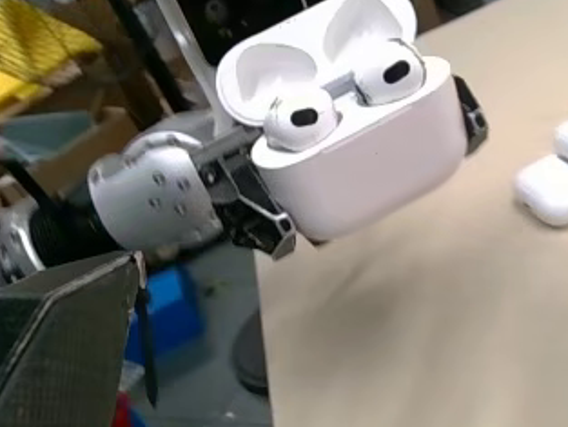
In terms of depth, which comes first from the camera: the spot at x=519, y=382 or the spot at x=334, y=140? spot at x=334, y=140
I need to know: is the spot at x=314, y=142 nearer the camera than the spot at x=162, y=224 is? Yes
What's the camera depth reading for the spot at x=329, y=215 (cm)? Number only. 17.8
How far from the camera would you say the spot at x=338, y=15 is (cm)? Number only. 18.2
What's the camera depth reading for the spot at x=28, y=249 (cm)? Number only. 35.5
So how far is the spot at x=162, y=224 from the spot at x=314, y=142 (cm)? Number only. 19.5
